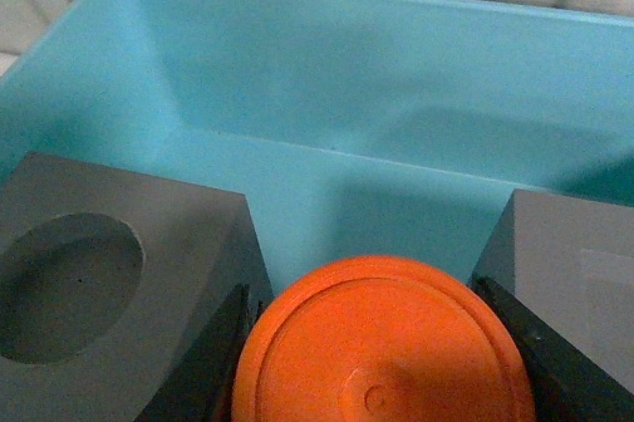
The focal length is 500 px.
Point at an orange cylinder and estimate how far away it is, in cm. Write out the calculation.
Position in the image: (382, 368)
Endpoints: (239, 365), (522, 365)
Apparent span = 522 − 239 = 283 px
Actual span ≈ 4.4 cm
Depth = focal length × actual span / apparent span = 500 × 4.4 / 283 = 7.8 cm
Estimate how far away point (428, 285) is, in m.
0.083
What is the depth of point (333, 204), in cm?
27.2
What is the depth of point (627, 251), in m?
0.155
